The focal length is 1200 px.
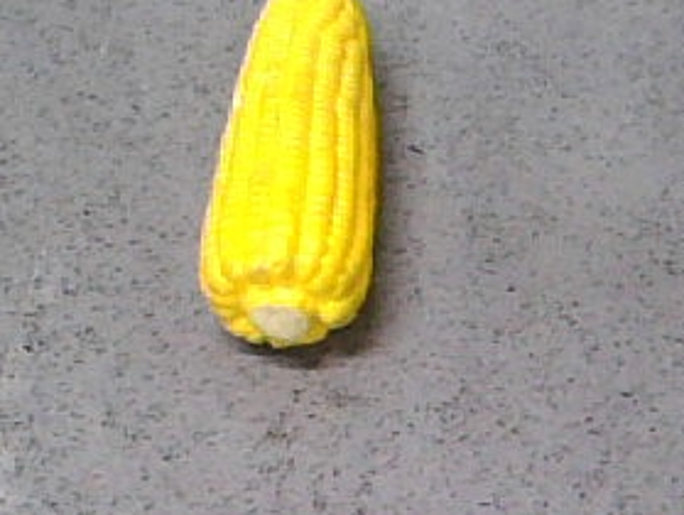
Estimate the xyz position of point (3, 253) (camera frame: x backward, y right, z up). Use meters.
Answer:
(-0.402, -0.111, 0.001)

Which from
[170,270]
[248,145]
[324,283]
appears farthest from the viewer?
[170,270]

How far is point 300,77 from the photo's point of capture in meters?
0.396

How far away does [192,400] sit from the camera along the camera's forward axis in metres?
0.359

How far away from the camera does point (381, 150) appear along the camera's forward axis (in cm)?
44.1

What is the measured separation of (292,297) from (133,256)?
80 mm

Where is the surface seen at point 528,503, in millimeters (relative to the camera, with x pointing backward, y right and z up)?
(-333, 52, -69)

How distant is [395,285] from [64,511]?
126 millimetres

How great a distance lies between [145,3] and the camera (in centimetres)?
50.5

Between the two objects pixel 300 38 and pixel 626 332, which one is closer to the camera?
pixel 626 332

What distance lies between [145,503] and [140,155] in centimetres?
14.9

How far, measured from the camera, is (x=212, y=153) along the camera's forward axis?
440 millimetres

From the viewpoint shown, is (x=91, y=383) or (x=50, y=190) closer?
(x=91, y=383)

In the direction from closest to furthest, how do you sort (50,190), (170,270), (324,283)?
(324,283), (170,270), (50,190)

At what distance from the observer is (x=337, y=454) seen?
34.5 centimetres

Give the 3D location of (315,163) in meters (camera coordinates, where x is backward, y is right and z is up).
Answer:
(-0.367, -0.008, 0.029)

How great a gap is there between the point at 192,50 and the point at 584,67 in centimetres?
15.5

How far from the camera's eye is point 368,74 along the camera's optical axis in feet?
1.378

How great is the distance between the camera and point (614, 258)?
0.401 m

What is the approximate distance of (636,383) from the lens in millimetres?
363

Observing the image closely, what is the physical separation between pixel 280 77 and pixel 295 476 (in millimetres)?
134

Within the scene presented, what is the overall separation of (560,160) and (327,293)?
0.130 metres

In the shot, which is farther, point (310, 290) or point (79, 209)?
point (79, 209)
